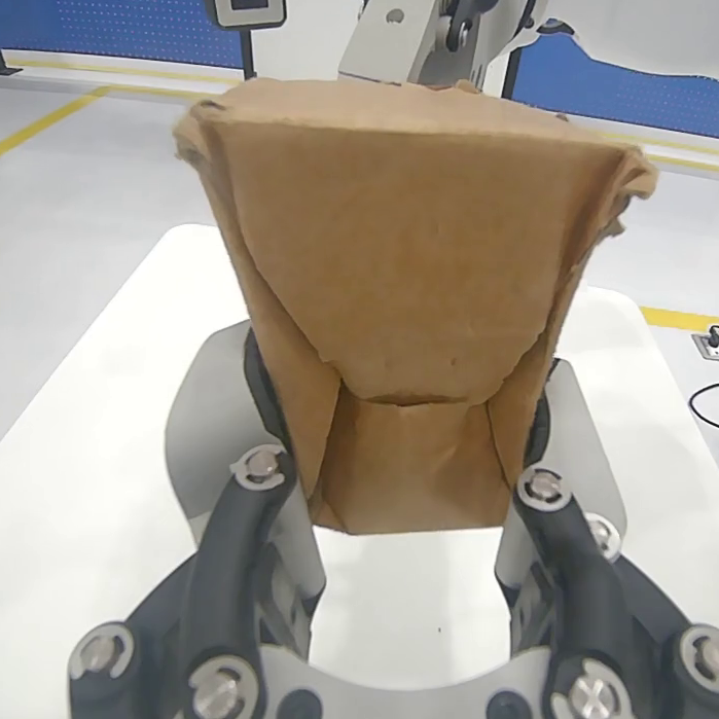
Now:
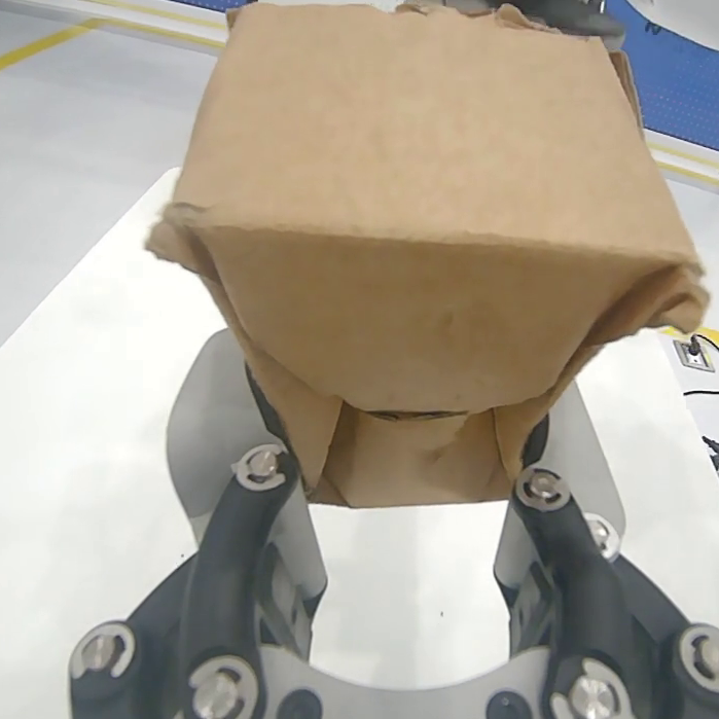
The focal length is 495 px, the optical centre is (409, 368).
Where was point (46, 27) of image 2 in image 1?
[57, 100]
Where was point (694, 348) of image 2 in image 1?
[714, 340]
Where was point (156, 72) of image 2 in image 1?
[163, 131]
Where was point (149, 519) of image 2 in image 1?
[166, 561]
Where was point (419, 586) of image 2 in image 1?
[421, 605]
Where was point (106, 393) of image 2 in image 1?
[123, 447]
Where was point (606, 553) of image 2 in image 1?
on the gripper
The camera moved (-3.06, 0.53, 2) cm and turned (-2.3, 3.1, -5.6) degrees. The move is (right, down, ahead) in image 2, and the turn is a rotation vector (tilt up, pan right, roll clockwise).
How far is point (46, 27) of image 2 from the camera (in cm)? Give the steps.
Match in image 1: (57, 100)
Lens distortion: too large to triangulate
Depth by eye ~ 226.6 cm
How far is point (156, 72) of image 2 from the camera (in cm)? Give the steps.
Match in image 1: (163, 131)
Lens distortion: too large to triangulate
Depth by eye ~ 214.7 cm
